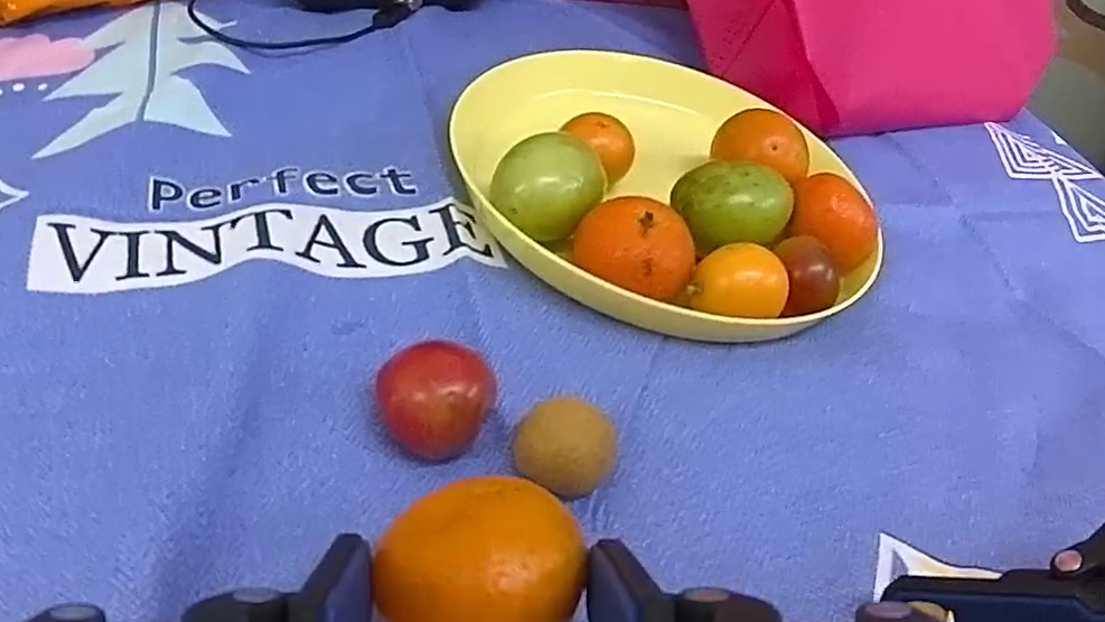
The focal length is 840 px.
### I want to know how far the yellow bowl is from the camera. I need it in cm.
38.7 centimetres

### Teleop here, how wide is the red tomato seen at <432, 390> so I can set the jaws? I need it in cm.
3.1 centimetres

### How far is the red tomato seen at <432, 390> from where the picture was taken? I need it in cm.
21.6 centimetres

